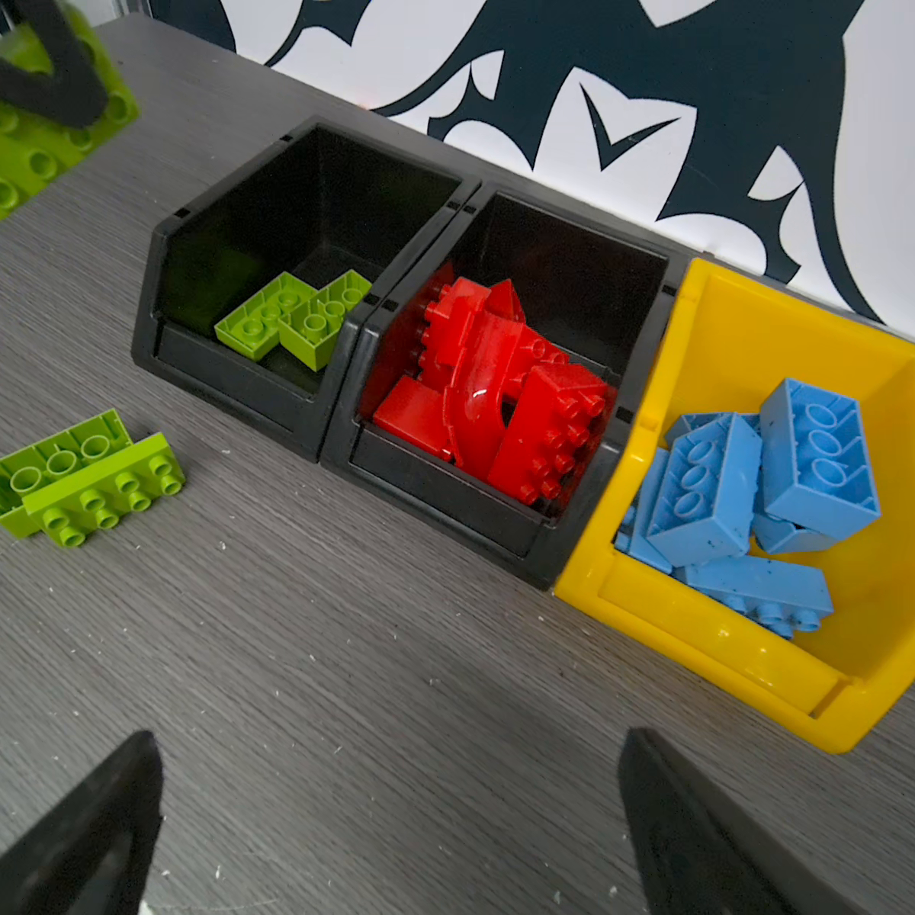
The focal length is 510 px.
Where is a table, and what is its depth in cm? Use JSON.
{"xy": [331, 672], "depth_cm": 22.6}
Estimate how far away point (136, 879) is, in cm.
8.3
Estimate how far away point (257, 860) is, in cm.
19.0
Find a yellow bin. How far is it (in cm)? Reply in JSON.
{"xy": [726, 642], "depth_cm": 19.8}
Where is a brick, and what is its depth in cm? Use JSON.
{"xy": [14, 150], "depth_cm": 15.4}
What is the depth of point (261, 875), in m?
0.19
